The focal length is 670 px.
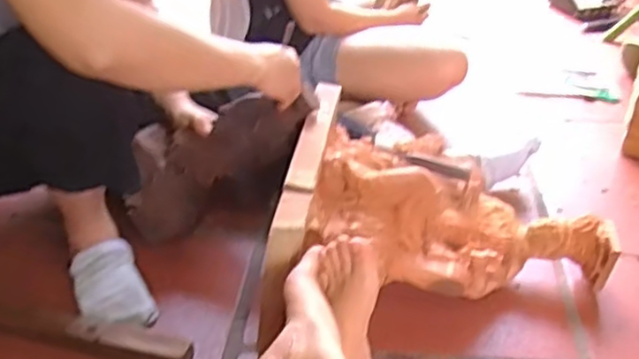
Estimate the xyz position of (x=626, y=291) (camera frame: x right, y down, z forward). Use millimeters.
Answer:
(507, 185, 1053)

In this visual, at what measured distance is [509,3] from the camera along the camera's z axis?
216.5 centimetres

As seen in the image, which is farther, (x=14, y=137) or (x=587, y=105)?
(x=587, y=105)

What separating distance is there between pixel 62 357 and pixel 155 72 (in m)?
0.40

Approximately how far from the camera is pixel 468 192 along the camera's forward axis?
3.408 ft

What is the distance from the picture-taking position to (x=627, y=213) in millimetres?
1235

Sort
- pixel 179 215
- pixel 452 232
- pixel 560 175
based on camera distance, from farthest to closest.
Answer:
pixel 560 175
pixel 179 215
pixel 452 232

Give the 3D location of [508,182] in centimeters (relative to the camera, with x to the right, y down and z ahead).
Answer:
(38.1, 0.6, 131.6)

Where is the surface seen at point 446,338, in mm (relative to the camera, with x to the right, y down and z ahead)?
(190, 236, 979)

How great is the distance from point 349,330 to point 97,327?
37.3cm

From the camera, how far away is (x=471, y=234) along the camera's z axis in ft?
3.37

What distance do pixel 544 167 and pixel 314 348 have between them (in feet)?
2.75

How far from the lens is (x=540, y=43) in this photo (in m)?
1.91

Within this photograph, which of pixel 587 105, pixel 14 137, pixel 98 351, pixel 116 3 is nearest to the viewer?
pixel 116 3

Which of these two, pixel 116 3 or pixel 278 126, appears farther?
pixel 278 126

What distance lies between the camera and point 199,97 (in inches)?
43.50

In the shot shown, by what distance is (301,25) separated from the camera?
4.809 ft

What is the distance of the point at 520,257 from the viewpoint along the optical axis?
1040 mm

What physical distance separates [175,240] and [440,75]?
26.37 inches

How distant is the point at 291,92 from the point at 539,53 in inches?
43.80

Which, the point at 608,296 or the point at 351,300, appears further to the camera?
the point at 608,296

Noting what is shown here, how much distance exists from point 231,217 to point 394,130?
38.2 centimetres

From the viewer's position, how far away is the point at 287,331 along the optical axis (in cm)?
75.0
